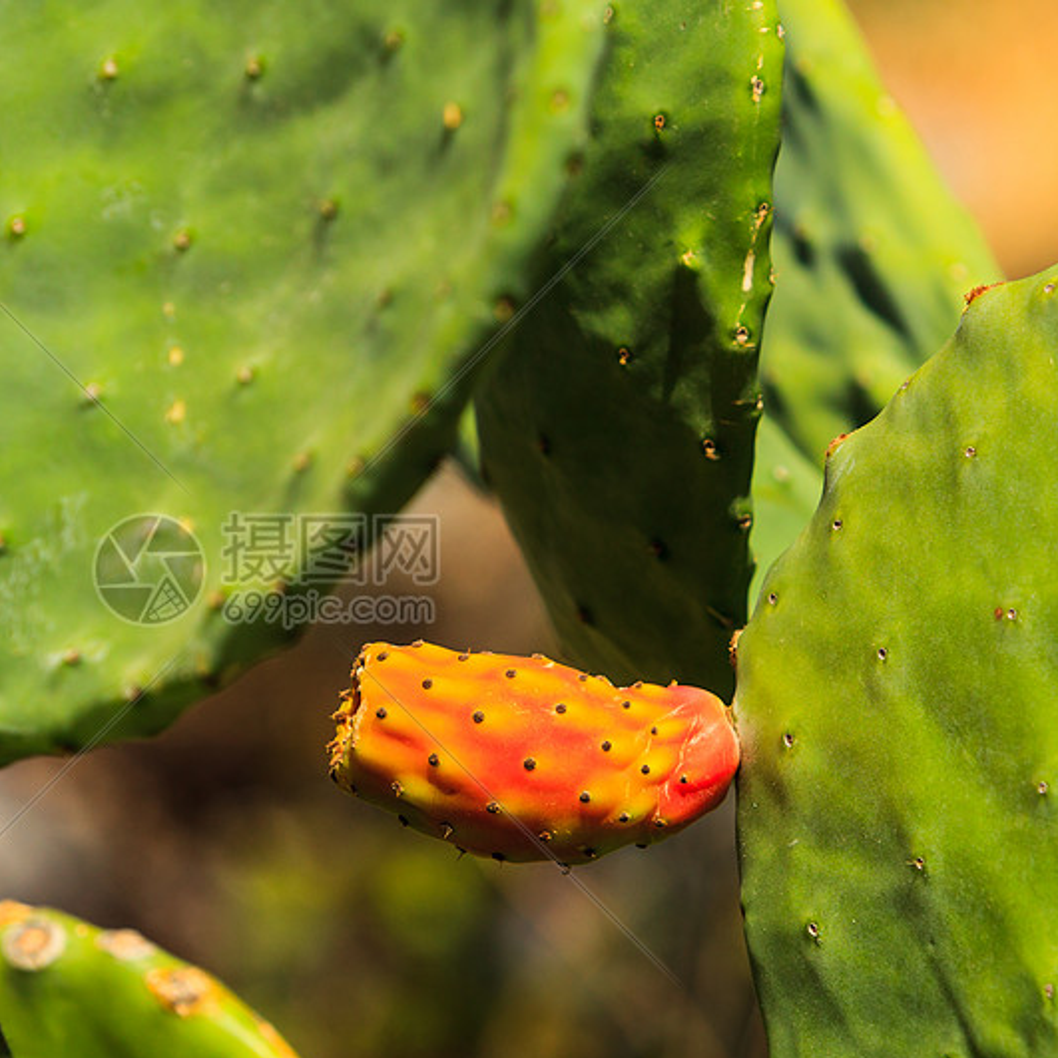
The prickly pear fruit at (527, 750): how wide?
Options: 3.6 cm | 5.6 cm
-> 3.6 cm
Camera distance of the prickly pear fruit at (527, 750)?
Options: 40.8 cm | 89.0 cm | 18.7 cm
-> 40.8 cm
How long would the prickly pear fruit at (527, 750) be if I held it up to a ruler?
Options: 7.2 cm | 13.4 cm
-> 7.2 cm
